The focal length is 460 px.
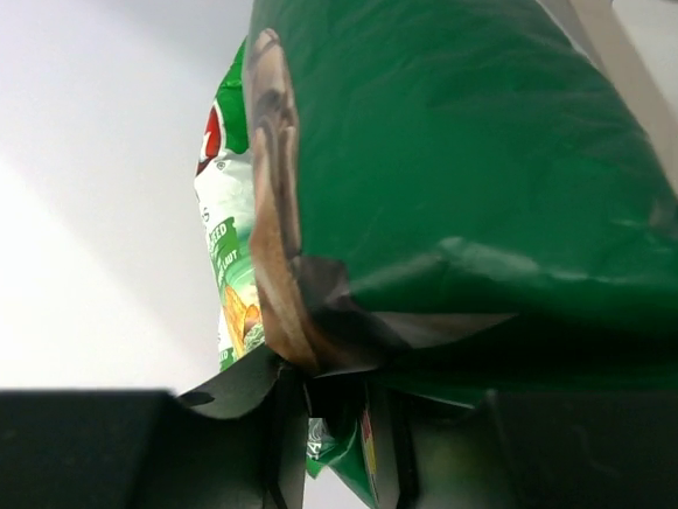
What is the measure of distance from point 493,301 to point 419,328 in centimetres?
1.4

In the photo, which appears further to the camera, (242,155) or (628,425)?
(242,155)

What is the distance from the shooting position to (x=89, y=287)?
57.0 centimetres

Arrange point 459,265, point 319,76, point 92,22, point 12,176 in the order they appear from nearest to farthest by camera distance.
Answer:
point 459,265
point 319,76
point 92,22
point 12,176

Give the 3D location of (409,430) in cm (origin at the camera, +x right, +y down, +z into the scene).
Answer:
(1.1, 2.9, 7.4)

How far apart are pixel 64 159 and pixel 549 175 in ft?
1.80

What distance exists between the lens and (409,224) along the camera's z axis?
0.08 m

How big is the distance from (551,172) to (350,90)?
43 mm

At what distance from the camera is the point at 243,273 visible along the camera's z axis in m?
0.26

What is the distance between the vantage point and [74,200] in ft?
1.71

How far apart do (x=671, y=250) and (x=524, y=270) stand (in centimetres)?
2.2

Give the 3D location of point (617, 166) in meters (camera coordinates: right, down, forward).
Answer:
(0.046, -0.014, 0.074)

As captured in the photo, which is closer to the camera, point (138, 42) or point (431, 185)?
point (431, 185)

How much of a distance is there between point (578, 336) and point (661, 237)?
0.02 m

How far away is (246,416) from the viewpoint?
0.07m

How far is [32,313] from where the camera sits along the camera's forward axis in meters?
0.57

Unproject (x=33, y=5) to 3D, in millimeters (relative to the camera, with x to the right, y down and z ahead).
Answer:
(-292, -238, 436)

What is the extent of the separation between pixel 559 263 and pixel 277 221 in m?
0.06

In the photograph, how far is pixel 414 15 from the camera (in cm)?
9.5

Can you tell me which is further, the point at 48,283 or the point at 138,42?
the point at 48,283

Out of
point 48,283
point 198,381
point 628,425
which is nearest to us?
point 628,425

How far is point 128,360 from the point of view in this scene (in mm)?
623

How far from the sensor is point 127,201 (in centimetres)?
53.3
